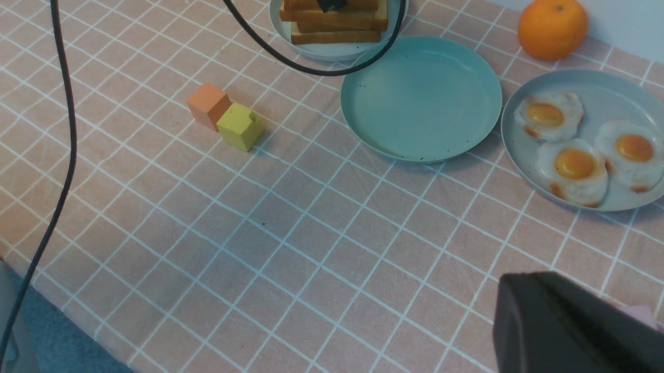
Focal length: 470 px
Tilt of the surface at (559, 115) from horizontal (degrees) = 15
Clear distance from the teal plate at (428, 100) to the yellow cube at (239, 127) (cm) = 10
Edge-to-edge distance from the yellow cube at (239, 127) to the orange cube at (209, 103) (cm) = 1
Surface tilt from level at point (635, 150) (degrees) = 4
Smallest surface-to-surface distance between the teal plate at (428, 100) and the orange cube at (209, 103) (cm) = 13
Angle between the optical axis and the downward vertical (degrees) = 31
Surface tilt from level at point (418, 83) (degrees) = 0
